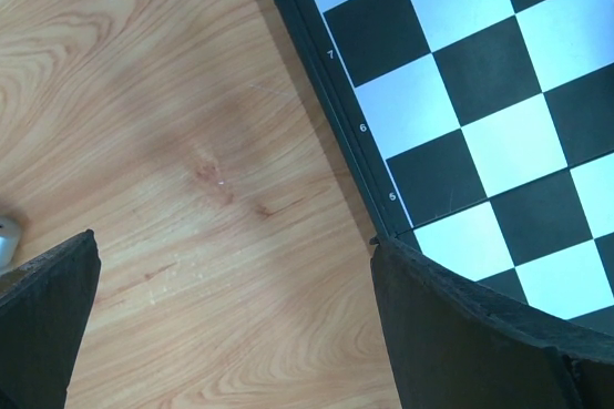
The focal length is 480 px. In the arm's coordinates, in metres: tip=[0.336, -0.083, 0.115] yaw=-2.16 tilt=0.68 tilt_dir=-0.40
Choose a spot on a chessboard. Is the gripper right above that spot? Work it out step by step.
Chessboard: pixel (495, 32)
Where the gripper would land: (264, 178)
Offset right in the picture: about 0.097 m
Offset up in the picture: about 0.071 m
Picture right, in the arm's axes = (cos(yaw), sin(yaw)) = (cos(-2.16), sin(-2.16)) = (-0.556, -0.831)
Picture up, in the arm's axes = (-sin(yaw), cos(yaw)) = (0.831, -0.556)
Move = offset right * picture right + offset up * picture up = 0.097 * (-0.556, -0.831) + 0.071 * (0.831, -0.556) = (0.005, -0.120) m
New position = tip + move = (0.336, -0.083) + (0.005, -0.120) = (0.341, -0.203) m
Length of the move = sqrt(0.005^2 + (-0.120)^2) = 0.120 m
Lined up (within 0.02 m)? 0.120 >= 0.02, so no
